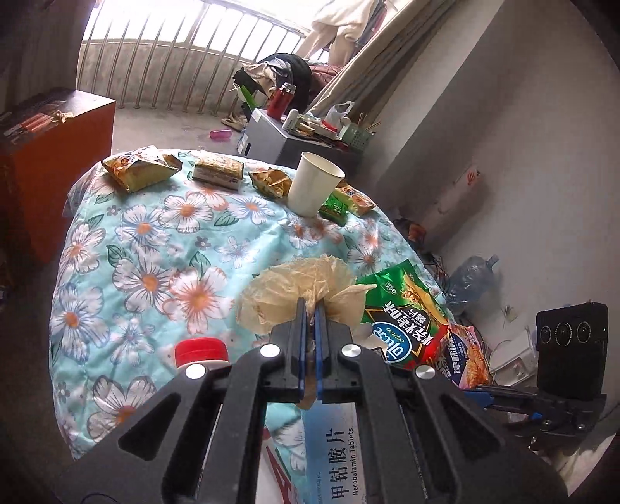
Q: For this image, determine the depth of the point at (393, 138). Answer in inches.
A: 49.9 in
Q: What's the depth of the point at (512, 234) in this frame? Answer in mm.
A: 1254 mm
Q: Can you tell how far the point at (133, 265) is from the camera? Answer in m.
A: 0.178 m
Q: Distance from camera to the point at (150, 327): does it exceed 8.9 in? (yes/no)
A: no
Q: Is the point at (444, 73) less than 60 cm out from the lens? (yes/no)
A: no
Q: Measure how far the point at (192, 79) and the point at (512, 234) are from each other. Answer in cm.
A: 279.5 cm
